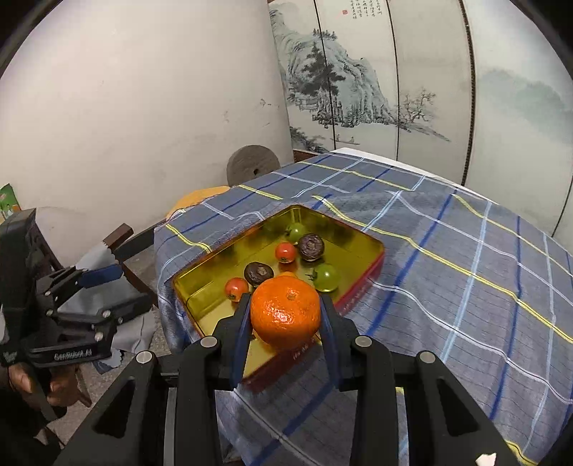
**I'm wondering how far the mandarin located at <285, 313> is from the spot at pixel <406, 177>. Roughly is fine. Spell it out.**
fifty-seven centimetres

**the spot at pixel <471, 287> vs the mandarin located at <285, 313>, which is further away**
the spot at pixel <471, 287>

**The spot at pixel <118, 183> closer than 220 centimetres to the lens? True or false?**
true

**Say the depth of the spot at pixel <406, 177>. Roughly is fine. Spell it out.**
fifty-one centimetres

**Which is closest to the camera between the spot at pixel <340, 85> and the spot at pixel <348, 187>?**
the spot at pixel <348, 187>

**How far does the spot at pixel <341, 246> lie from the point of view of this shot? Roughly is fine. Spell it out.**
thirty-three centimetres

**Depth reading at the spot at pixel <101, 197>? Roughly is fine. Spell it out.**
one hundred fourteen centimetres

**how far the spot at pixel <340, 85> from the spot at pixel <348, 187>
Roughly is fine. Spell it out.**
one hundred six centimetres

